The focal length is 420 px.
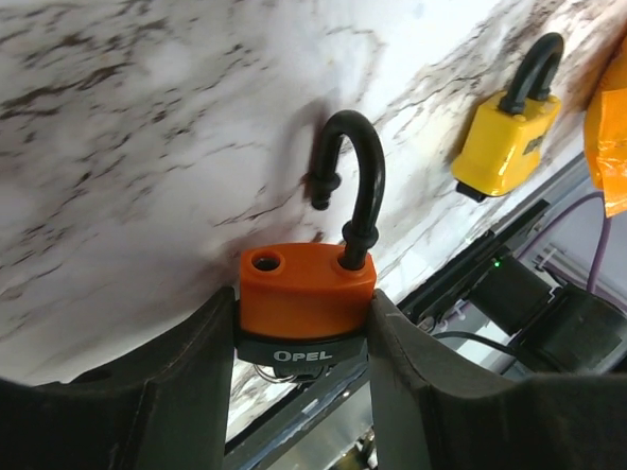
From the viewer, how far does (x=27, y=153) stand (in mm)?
76

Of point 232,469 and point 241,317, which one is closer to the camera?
point 241,317

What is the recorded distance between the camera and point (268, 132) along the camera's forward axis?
0.11 m

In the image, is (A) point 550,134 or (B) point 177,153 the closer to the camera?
(B) point 177,153

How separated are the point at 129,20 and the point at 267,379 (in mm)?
202

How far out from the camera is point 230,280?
14.7cm

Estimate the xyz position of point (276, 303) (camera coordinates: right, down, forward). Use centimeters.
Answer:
(-1.1, 2.0, 12.3)

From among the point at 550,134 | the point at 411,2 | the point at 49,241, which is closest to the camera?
the point at 49,241

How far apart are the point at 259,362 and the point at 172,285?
0.04 meters

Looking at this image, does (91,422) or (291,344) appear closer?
(91,422)

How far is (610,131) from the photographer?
0.851ft

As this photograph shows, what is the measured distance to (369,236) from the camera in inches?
4.62

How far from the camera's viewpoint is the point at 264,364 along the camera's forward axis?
134 mm

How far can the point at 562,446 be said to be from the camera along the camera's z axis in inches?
1.37

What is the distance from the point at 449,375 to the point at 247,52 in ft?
0.26

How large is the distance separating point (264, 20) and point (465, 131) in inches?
5.14

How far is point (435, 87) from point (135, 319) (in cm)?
12.9

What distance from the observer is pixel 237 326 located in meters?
0.13

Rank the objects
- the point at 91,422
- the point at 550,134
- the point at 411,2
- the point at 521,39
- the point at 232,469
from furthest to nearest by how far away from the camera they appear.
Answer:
the point at 232,469 → the point at 550,134 → the point at 521,39 → the point at 411,2 → the point at 91,422

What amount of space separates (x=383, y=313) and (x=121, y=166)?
76 millimetres

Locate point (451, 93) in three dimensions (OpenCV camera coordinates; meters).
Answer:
(0.054, -0.055, 0.162)

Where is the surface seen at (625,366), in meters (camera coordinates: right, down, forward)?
(0.259, 0.109, 0.334)

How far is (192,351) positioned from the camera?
89mm
